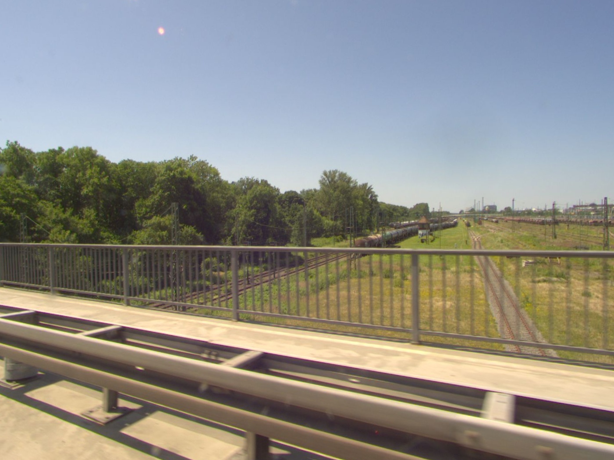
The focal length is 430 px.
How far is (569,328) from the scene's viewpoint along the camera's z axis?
3840 centimetres

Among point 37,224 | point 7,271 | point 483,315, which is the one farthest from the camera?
point 37,224

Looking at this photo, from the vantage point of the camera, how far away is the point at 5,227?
171 ft

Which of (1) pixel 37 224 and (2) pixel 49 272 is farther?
(1) pixel 37 224

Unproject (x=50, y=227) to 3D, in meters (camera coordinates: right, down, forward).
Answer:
(-37.09, -0.33, 58.99)

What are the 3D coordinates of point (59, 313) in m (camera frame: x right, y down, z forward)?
(-3.93, 1.28, 6.50)

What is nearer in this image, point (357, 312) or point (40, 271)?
point (40, 271)

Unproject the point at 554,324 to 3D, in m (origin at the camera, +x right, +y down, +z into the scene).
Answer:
(21.77, 8.14, 40.35)

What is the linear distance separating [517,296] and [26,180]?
70.4 metres

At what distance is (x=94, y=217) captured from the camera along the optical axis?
214 ft

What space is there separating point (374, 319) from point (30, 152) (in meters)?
65.6

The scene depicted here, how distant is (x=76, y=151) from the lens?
249 feet

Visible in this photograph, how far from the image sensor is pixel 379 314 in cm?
4381

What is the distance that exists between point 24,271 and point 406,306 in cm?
4310

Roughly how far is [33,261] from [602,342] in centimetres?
3853

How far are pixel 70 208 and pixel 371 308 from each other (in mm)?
57215

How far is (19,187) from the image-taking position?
5956 centimetres

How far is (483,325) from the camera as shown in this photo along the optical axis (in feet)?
130

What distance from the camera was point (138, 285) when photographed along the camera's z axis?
22.3 ft

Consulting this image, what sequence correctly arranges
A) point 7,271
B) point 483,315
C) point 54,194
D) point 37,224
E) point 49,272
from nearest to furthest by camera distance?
point 49,272 → point 7,271 → point 483,315 → point 37,224 → point 54,194

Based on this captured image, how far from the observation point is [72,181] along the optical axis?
73854mm

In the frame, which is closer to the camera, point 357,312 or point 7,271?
point 7,271

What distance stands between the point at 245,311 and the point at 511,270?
187 ft
